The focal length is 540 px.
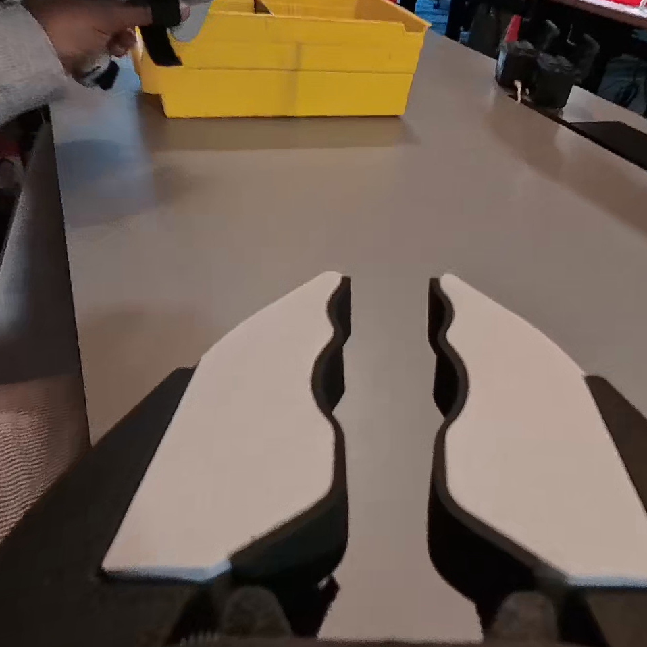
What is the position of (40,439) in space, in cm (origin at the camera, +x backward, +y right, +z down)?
(-35.8, -16.5, 7.0)

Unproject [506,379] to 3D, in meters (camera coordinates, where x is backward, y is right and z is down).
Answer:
(-0.091, 0.033, 0.010)

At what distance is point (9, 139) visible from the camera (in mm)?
994

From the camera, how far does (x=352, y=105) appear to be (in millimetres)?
602

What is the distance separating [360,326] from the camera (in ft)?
1.078

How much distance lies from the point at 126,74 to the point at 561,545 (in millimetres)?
717

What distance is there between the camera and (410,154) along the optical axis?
0.549m

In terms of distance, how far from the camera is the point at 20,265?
32.09 inches

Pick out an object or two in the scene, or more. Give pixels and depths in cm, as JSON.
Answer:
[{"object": "grey table", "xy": [516, 196], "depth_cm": 49.1}, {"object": "yellow bin", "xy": [291, 62], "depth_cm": 54.1}]

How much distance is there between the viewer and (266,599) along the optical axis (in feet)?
0.205

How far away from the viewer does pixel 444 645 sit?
5.3 centimetres

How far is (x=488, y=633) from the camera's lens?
0.186 ft
